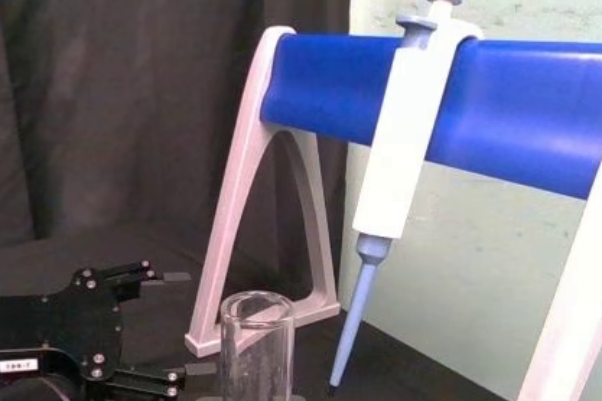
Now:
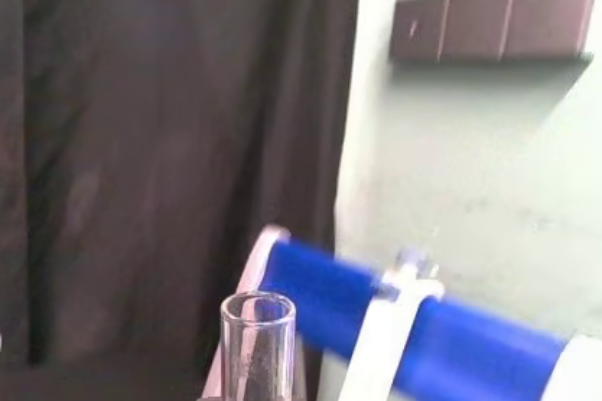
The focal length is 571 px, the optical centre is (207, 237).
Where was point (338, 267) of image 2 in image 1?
[355, 44]
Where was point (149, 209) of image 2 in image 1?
[143, 63]
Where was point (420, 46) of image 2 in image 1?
out of view
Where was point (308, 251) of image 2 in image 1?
[319, 37]
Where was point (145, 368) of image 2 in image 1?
[155, 235]
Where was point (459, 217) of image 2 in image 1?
[489, 36]
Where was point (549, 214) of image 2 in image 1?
[595, 11]
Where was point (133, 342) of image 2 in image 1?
[141, 213]
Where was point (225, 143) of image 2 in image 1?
out of view
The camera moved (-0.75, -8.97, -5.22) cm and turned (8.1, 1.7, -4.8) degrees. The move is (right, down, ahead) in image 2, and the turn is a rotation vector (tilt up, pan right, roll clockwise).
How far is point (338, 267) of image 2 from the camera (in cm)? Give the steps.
In image 1: (355, 44)
Lens distortion: small
Without the rotation = (355, 44) rotated by (-8.1, -1.7, 4.8) degrees = (344, 143)
Shift in y = 143 - 267 = -124 px
Pixels from centre = 143 - 237 = -94 px
Depth = (focal length × move down - pixels from centre × move ahead) / shift = (571 × (-8.97) - (-94) × (-5.22)) / (-124) = (-5121.87 - 490.68) / (-124) = -5612.55 / (-124) = 45.3 cm
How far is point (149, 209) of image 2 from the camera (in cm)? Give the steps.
In image 1: (143, 63)
Lens distortion: small
Without the rotation = (143, 63) rotated by (-8.1, -1.7, 4.8) degrees = (139, 142)
Shift in y = 142 - 209 = -67 px
Pixels from centre = 142 - 237 = -95 px
Depth = (focal length × move down - pixels from centre × move ahead) / shift = (571 × (-8.97) - (-95) × (-5.22)) / (-67) = (-5121.87 - 495.9) / (-67) = -5617.77 / (-67) = 83.8 cm
